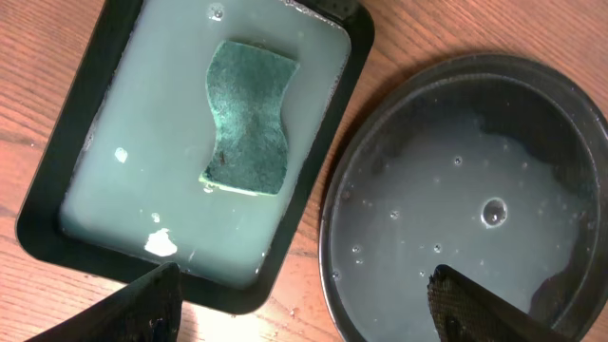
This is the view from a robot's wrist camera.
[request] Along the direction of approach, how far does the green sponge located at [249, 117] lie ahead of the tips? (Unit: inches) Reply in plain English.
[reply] The remaining forward travel before the fingers are even with the green sponge located at [249, 117] is 6.6 in.
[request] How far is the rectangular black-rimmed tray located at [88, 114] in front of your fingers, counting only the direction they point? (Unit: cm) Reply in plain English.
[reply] The approach-axis offset between the TCP and the rectangular black-rimmed tray located at [88, 114] is 15.9 cm.
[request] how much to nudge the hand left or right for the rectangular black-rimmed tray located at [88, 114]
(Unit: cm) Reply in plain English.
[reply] Taken left-right from the claw, the rectangular black-rimmed tray located at [88, 114] is located 16.7 cm left.
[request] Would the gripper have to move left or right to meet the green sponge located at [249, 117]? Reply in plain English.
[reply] The lateral correction needed for the green sponge located at [249, 117] is to the left.
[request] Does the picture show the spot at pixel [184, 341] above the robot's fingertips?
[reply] No.
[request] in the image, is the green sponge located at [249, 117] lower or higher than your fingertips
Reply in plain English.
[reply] In the image, the green sponge located at [249, 117] appears higher than the fingertips.
